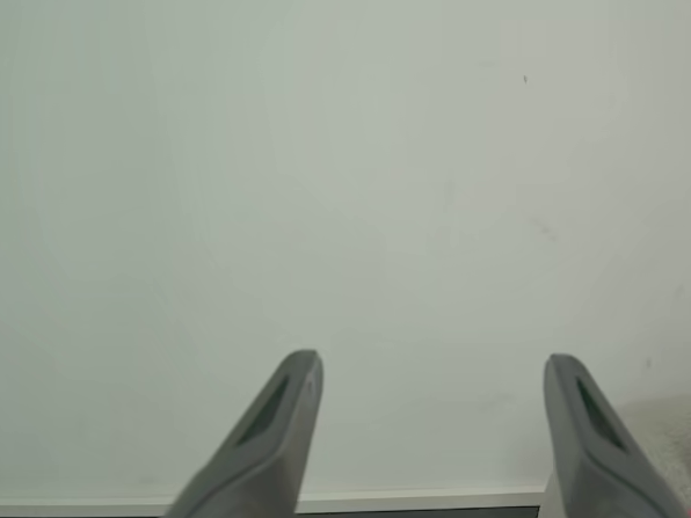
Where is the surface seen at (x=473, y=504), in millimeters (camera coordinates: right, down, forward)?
(172, 337, 729)

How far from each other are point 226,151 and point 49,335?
13.80 inches

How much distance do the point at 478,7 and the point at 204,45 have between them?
28.6 cm

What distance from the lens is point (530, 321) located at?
2.170 feet

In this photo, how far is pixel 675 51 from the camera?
1.814ft

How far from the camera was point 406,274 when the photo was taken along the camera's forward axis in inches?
26.60

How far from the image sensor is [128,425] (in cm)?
80.9

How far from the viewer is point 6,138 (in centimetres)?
72.5

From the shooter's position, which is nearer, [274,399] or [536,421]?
[274,399]

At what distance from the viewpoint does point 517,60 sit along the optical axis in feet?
1.935

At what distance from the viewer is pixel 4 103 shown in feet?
2.343

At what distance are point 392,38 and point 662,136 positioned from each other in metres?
0.301

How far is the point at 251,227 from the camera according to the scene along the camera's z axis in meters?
0.698

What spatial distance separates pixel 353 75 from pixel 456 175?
0.149m

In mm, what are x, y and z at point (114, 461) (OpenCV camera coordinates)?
(-326, 289, 831)

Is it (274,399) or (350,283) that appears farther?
(350,283)

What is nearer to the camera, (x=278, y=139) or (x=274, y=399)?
(x=274, y=399)

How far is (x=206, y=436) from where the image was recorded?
2.597 feet

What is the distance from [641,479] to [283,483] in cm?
5.2

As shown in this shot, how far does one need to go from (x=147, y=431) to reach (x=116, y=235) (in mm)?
274

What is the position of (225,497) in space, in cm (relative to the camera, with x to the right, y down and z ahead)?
(-1.6, 3.2, 7.6)
